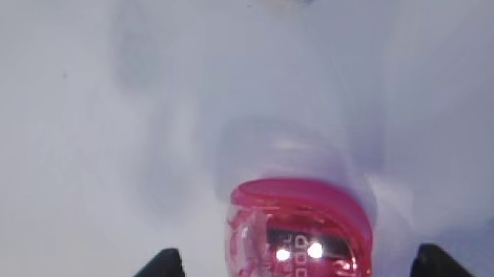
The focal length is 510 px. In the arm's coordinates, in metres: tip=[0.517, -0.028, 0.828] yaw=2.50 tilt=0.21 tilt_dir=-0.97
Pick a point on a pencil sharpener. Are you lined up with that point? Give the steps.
Pencil sharpener: at (299, 261)
Going straight down, the gripper lands at: (303, 229)
Error right in the image ~ -0.001 m
Error up in the image ~ -0.009 m
Image right, in the arm's axes = (cos(yaw), sin(yaw)) = (cos(2.50), sin(2.50)) = (-0.801, 0.598)
Image up, in the arm's axes = (-sin(yaw), cos(yaw)) = (-0.598, -0.801)
Move = error right * image right + error up * image up = -0.001 * (-0.801, 0.598) + (-0.009) * (-0.598, -0.801) = (0.006, 0.007) m
New position = tip + move = (0.517, -0.028) + (0.006, 0.007) = (0.523, -0.021) m
Distance to move = sqrt(0.006**2 + 0.007**2) = 0.009 m
Lined up (within 0.02 m)? 0.009 < 0.02, so yes
